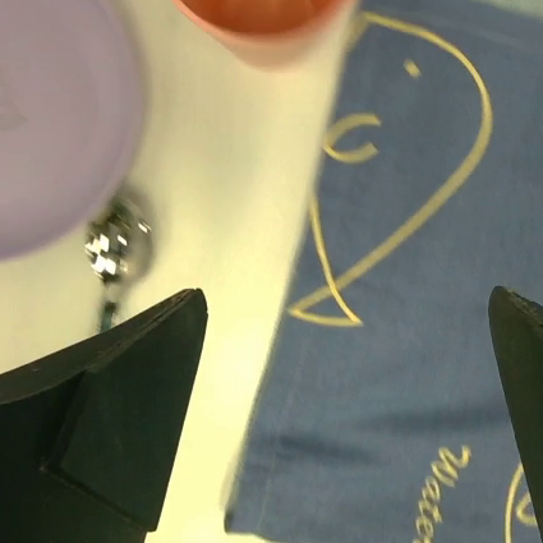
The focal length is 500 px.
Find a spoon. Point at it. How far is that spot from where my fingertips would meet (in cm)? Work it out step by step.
Where the fingertips would meet: at (345, 301), depth: about 14.9 cm
Spoon: at (119, 237), depth: about 30.1 cm
Ahead = object depth - fingertip depth = 30.1 - 14.9 = 15.2 cm
Right of the fingertips: about -13.6 cm
Down from the fingertips: about -1.9 cm
Total distance = sqrt(ahead^2 + right^2 + down^2) = sqrt(15.2^2 + (-13.6)^2 + (-1.9)^2) = 20.5 cm
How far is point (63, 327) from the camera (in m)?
0.331
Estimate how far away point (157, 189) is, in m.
0.325
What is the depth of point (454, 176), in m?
0.341
